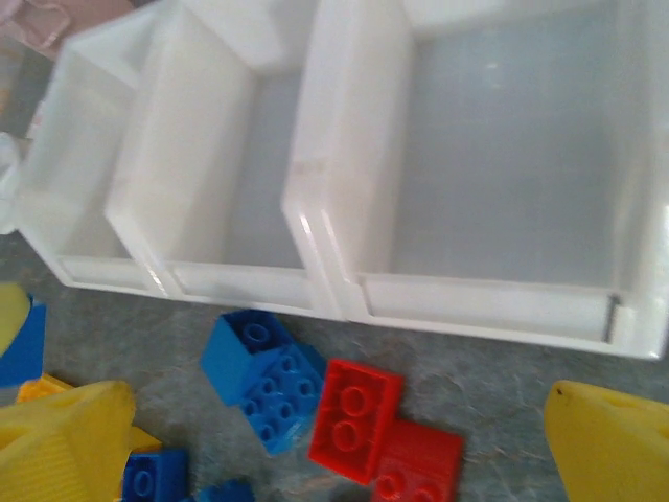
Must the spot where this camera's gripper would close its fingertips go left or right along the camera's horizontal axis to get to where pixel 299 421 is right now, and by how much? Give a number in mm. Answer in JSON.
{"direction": "left", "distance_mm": 20}

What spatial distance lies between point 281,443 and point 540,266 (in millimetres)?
152

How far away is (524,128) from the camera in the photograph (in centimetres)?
20.4

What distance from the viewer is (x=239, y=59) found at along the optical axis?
0.914 ft

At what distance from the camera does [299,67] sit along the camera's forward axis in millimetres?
286

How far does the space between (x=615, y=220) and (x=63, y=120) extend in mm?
349

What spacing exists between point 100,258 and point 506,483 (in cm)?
26.5

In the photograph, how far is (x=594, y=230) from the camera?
17.8 centimetres

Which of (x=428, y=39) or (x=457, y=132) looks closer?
(x=457, y=132)

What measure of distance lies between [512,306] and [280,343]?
12.2 centimetres

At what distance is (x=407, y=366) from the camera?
204 mm

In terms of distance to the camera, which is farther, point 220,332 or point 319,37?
point 220,332

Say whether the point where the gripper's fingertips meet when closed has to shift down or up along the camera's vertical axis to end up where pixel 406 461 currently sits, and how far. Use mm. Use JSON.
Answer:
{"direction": "down", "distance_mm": 57}

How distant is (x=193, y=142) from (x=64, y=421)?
202mm

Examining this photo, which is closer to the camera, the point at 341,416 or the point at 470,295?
the point at 470,295

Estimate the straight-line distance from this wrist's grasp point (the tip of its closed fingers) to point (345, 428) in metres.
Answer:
0.109

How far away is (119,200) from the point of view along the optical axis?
0.710ft

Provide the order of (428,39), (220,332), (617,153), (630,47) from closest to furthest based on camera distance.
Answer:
1. (630,47)
2. (617,153)
3. (220,332)
4. (428,39)

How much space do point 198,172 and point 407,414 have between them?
182 millimetres

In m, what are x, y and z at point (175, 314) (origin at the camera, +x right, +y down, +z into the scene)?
(-0.116, 0.047, 0.289)

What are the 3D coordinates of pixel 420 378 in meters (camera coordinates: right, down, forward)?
(0.040, 0.064, 0.199)

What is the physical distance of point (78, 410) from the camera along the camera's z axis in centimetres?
7.5

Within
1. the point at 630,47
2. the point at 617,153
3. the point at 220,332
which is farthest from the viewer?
the point at 220,332

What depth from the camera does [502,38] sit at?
8.68 inches

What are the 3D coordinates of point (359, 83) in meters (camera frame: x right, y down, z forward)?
(0.008, -0.069, 0.170)

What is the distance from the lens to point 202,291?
0.233m

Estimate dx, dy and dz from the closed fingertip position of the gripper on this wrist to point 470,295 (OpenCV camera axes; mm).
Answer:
(52, -16, 69)
